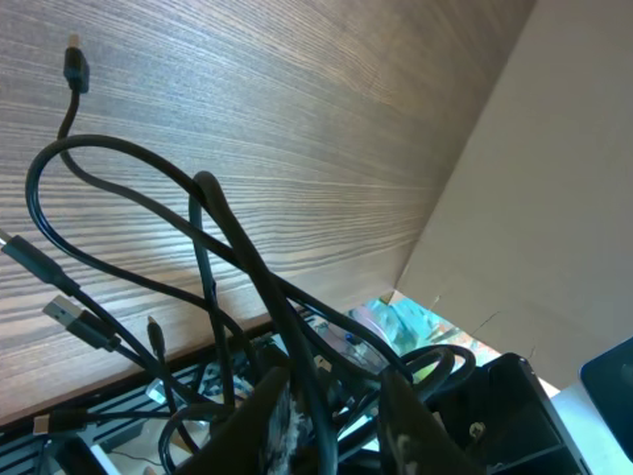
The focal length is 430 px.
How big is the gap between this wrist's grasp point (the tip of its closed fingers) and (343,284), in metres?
0.687

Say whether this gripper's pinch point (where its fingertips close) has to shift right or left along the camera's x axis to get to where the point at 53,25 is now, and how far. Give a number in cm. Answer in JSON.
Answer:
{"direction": "left", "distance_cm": 15.4}

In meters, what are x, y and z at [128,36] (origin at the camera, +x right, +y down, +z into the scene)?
(-0.122, -0.131, 0.285)

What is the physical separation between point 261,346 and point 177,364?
0.127 m

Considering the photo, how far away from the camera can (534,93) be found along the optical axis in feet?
2.718

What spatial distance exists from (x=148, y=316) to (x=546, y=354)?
794 mm

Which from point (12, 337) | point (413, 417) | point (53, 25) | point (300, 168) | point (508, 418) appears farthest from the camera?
point (300, 168)

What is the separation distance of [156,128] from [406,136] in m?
0.434

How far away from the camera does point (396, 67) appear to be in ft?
1.791

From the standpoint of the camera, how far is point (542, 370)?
865 mm

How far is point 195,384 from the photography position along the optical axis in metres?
0.515

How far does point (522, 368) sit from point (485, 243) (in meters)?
0.777

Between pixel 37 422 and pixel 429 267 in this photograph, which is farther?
pixel 429 267

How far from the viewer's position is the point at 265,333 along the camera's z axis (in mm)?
625

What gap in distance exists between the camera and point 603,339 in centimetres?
79.8

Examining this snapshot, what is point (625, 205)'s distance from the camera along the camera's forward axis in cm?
75.8

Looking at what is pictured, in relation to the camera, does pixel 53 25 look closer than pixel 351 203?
Yes

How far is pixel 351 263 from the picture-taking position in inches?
29.76

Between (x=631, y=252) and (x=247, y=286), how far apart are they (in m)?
0.708

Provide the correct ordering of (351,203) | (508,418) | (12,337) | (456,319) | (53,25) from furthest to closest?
(456,319) → (351,203) → (12,337) → (53,25) → (508,418)

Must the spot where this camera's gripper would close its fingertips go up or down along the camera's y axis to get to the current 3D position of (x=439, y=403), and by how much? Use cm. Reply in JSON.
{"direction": "down", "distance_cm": 5.0}

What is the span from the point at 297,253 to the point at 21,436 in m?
0.348

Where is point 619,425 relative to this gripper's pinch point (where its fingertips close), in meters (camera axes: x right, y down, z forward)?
(0.113, 0.039, 0.062)

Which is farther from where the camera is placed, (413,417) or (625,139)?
(625,139)

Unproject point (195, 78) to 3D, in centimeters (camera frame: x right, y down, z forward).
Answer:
(-9.3, -12.4, 33.8)

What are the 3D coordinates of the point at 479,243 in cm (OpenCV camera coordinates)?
(35.8, 1.3, 91.8)

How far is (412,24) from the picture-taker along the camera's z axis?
1.720 ft
